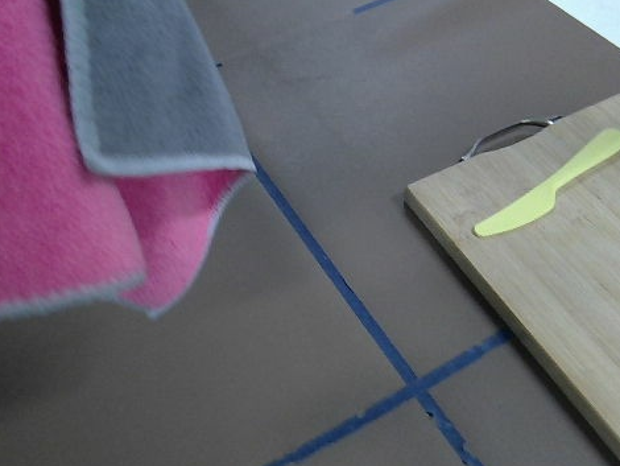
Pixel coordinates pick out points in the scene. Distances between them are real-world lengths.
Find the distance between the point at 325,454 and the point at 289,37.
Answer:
45.9 cm
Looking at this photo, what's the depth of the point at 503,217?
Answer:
50.1 cm
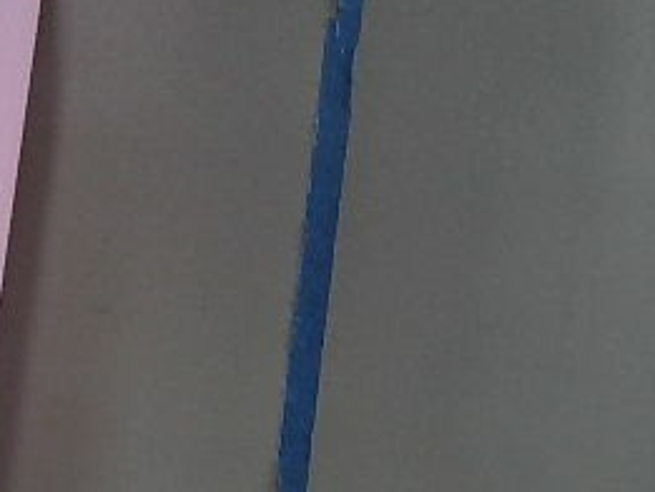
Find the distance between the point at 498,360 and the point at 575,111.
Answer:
7.8 cm
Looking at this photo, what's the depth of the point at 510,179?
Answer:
35.4 cm
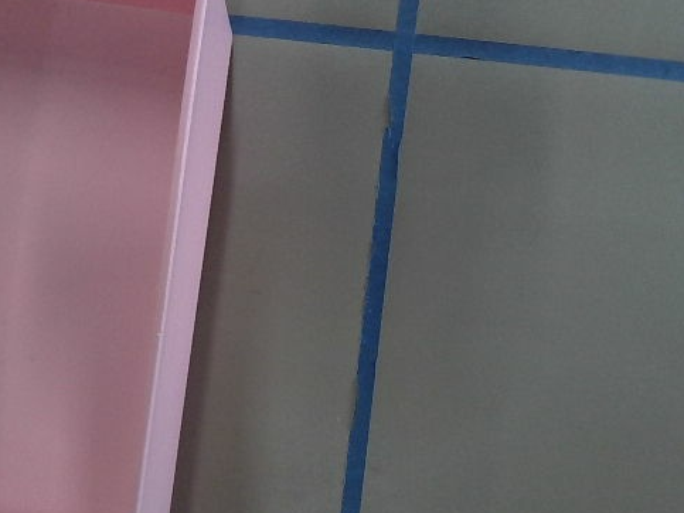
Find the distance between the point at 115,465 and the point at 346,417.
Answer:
12.6 cm
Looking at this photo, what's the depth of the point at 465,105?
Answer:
34.8 cm
